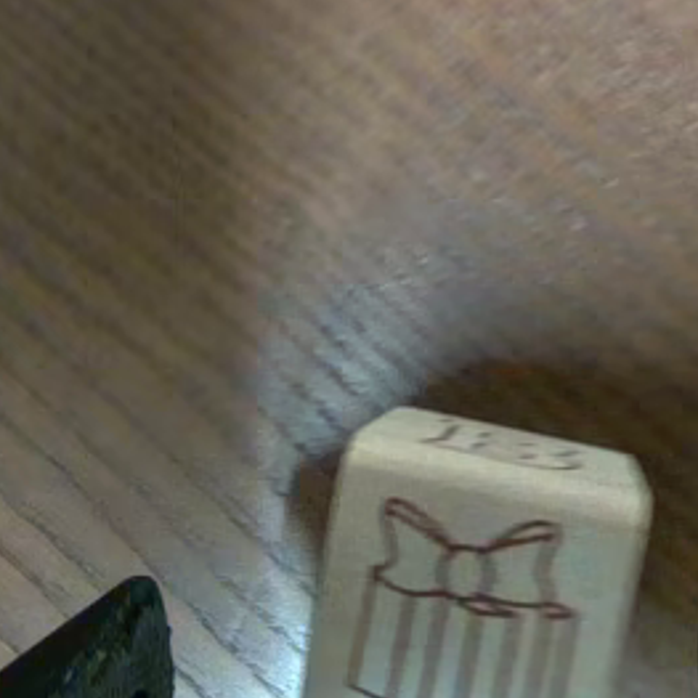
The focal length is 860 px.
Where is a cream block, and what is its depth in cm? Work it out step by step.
Pixel: (481, 617)
Endpoints: (324, 556), (627, 621)
Size in pixels = sqrt((627 - 324)^2 + (621 - 556)^2) = 310 px
True size: about 3.2 cm
Distance = focal length * true size / size in pixels = 860 * 3.2 / 310 = 8.9 cm
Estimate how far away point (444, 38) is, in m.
0.113
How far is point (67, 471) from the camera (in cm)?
12.3
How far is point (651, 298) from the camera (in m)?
0.110
